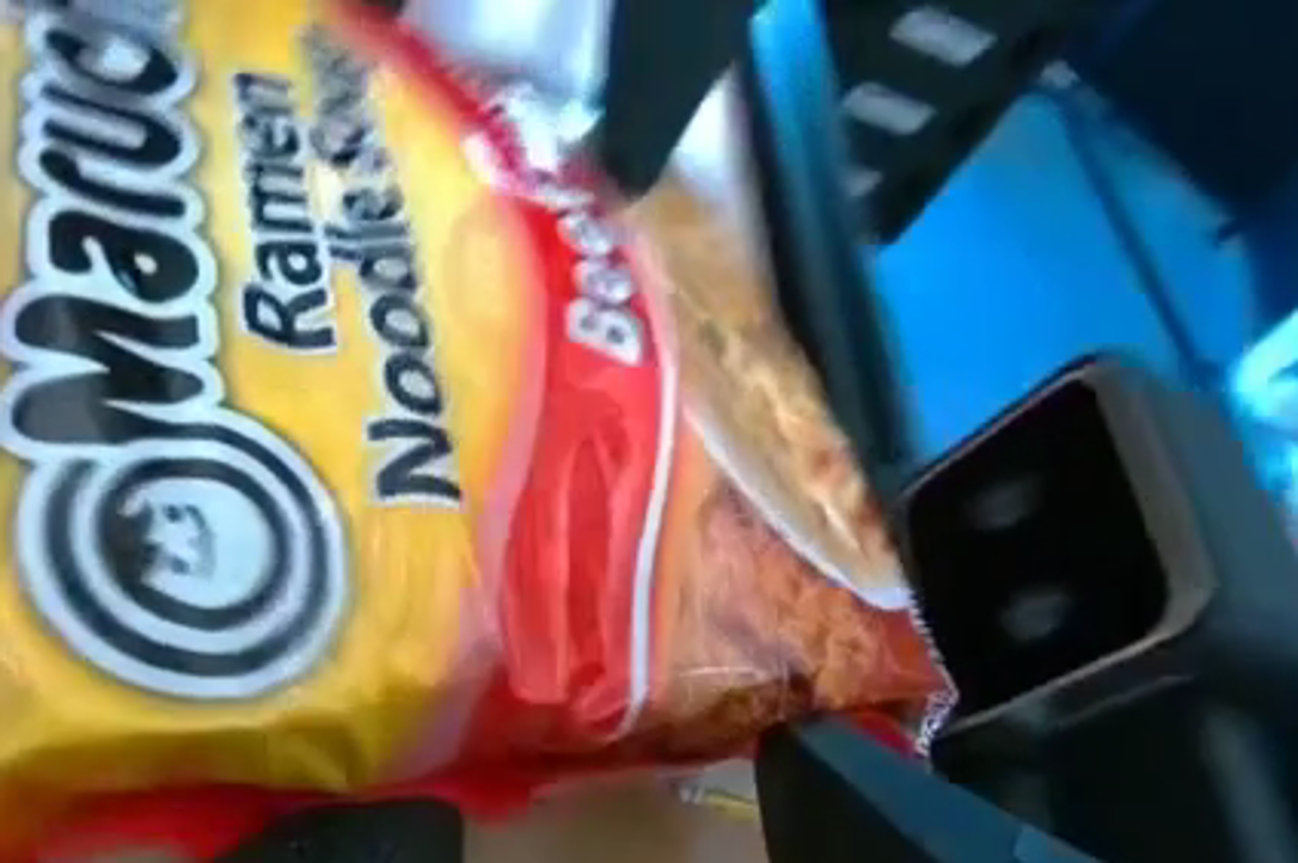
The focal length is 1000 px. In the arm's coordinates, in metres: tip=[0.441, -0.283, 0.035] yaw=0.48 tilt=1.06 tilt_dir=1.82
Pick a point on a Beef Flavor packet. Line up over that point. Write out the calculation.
Beef Flavor packet: pixel (396, 521)
Spot straight below the gripper: (608, 734)
Offset right in the image ≈ -0.031 m
Offset up in the image ≈ 0.003 m
Image right, in the arm's axes = (cos(yaw), sin(yaw)) = (cos(0.48), sin(0.48)) = (0.887, 0.462)
Image up, in the arm's axes = (-sin(yaw), cos(yaw)) = (-0.462, 0.887)
Move = offset right * image right + offset up * image up = -0.031 * (0.887, 0.462) + 0.003 * (-0.462, 0.887) = (-0.029, -0.012) m
Target = tip + move = (0.441, -0.283) + (-0.029, -0.012) = (0.412, -0.295) m
Distance to move = sqrt((-0.029)^2 + (-0.012)^2) = 0.031 m
Lined up before the move (within 0.02 m)? 0.031 >= 0.02, so no
